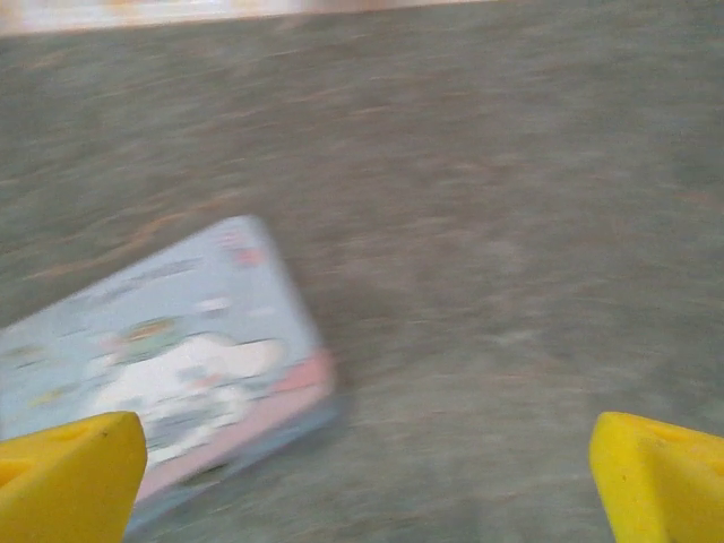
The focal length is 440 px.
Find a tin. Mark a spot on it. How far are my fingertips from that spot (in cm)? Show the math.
Where the fingertips would meet: pixel (368, 434), depth ≈ 9.3 cm
Tin: pixel (158, 362), depth ≈ 24.0 cm
Forward = object depth − fingertip depth = 24.0 − 9.3 = 14.7 cm
Right of the fingertips ≈ -11.4 cm
Down from the fingertips ≈ 1.7 cm
Distance = √(forward² + right² + down²) = √(14.7² + (-11.4)² + 1.7²) = 18.7 cm
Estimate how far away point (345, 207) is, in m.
0.365
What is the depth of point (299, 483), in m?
0.275
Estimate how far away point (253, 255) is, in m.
0.264
